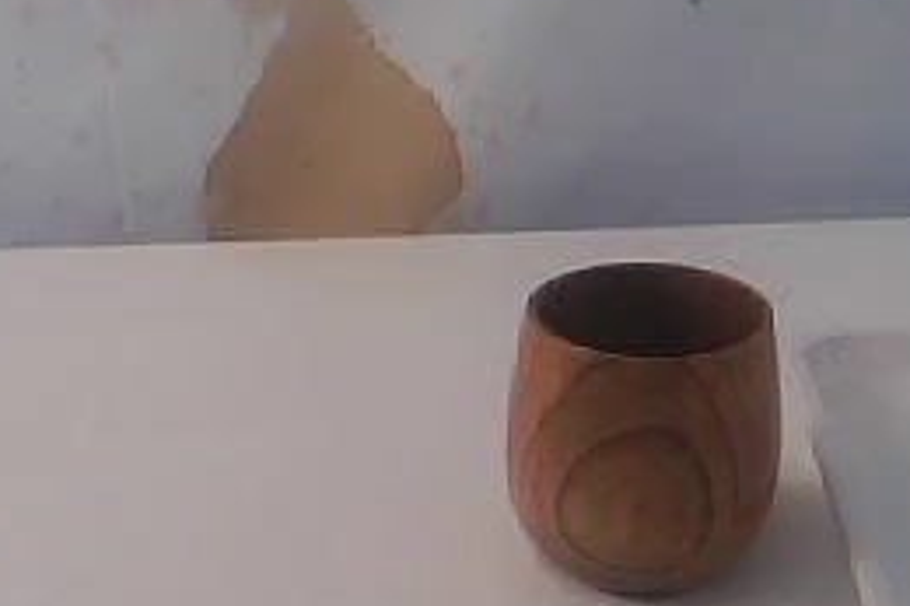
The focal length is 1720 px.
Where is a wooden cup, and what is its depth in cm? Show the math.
Pixel: (642, 408)
Endpoints: (509, 429), (778, 429)
Size in pixels = 778 - 509 = 269 px
Physical size ≈ 6.1 cm
Distance = focal length × physical size / size in pixels = 1720 × 6.1 / 269 = 39.0 cm
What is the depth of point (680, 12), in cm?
60.4
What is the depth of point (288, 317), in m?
0.58
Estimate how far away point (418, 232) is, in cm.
64.8
